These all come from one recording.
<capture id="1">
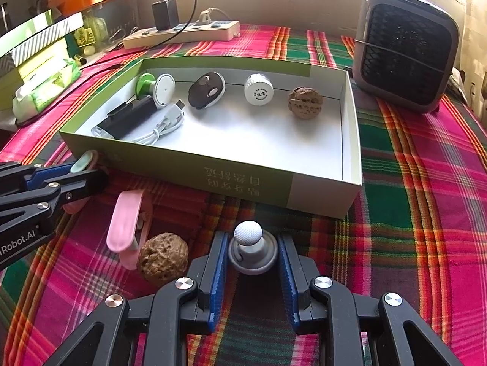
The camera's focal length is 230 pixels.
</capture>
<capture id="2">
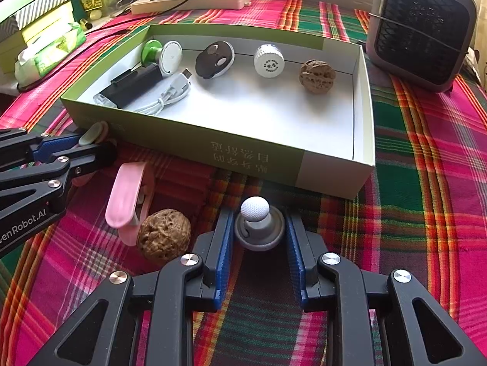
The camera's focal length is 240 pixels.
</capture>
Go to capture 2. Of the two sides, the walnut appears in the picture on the left.
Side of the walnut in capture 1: left.
